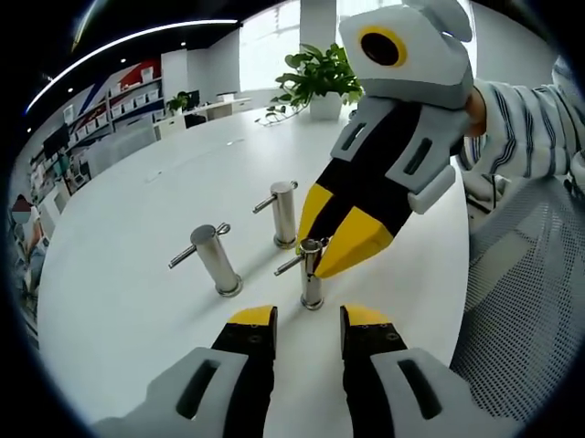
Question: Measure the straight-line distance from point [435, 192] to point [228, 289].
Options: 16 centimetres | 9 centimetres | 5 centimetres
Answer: 16 centimetres

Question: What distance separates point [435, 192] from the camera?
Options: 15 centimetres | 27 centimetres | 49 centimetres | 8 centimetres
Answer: 8 centimetres

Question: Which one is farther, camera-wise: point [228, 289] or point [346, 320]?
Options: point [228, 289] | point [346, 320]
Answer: point [228, 289]

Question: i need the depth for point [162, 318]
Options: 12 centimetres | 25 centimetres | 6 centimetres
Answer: 12 centimetres

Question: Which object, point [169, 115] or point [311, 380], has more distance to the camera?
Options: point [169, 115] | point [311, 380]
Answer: point [169, 115]

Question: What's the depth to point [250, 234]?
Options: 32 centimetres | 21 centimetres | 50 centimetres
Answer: 21 centimetres

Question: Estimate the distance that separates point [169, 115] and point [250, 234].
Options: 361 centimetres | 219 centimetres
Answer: 361 centimetres

